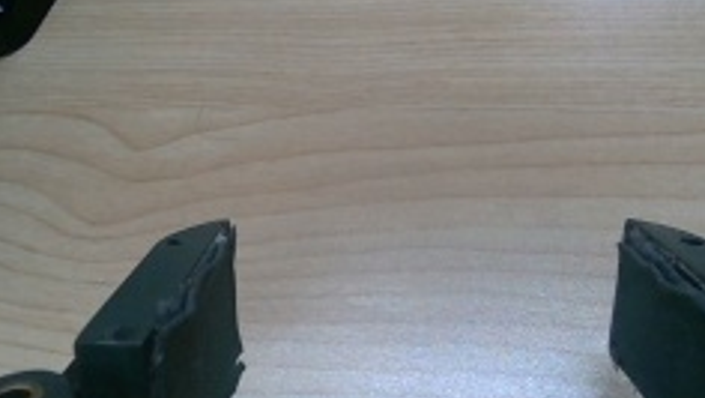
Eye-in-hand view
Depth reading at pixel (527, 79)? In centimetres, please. 16.6
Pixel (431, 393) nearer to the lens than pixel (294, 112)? yes
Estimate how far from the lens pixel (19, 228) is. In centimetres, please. 18.4
